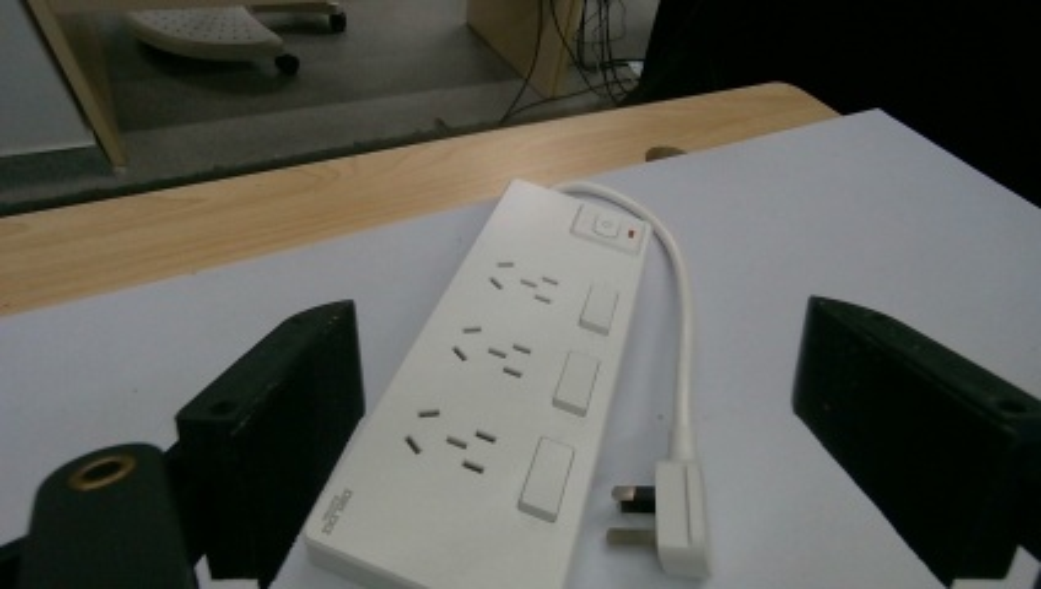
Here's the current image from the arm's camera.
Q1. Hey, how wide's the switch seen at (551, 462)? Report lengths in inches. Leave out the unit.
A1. 0.6

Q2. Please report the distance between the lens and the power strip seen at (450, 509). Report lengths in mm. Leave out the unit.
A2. 181

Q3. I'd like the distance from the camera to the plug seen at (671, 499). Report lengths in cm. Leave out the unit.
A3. 18.7

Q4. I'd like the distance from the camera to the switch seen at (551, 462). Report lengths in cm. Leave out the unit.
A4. 19.6

